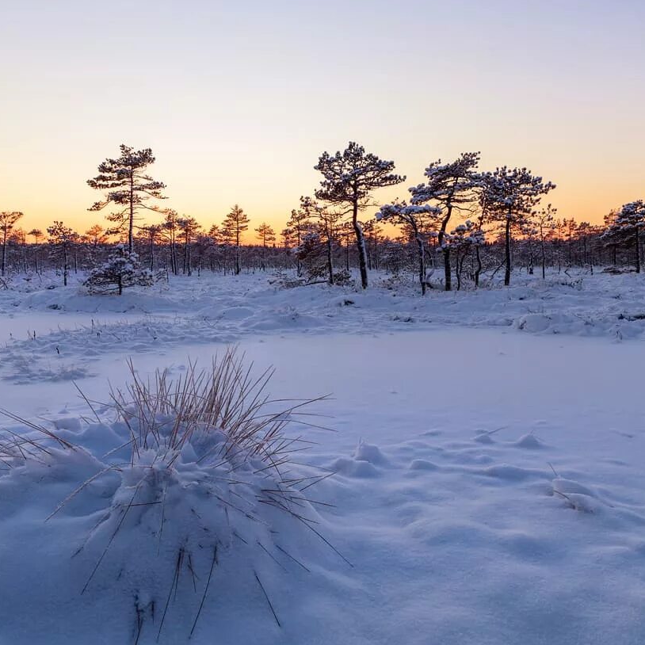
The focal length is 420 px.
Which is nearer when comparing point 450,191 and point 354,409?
point 354,409

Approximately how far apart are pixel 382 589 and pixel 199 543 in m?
0.75

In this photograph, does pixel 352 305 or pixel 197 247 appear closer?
pixel 352 305

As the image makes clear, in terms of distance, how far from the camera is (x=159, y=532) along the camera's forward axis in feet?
5.60

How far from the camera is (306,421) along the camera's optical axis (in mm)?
4153

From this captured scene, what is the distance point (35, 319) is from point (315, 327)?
875 centimetres

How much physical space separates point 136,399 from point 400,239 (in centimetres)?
5425

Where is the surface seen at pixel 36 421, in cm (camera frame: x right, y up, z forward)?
(-246, -84, 371)

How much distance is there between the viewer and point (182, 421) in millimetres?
2437

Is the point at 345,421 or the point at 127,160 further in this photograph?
the point at 127,160

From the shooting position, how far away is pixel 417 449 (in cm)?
334

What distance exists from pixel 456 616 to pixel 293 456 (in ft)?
5.72

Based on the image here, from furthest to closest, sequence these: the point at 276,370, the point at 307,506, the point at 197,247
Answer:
1. the point at 197,247
2. the point at 276,370
3. the point at 307,506

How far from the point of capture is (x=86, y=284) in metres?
17.6

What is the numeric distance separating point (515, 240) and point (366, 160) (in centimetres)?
3533

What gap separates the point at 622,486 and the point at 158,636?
2.72m

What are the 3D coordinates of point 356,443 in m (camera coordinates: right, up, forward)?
(0.28, -0.98, 3.51)

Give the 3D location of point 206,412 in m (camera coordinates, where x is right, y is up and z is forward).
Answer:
(-0.68, -0.52, 2.50)

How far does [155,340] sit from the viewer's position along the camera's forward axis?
886cm

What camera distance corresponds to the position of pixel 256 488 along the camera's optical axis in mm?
2074

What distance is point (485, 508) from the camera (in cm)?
239

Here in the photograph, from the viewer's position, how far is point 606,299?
53.0ft

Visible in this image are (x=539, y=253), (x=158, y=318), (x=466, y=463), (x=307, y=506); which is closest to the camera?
(x=307, y=506)
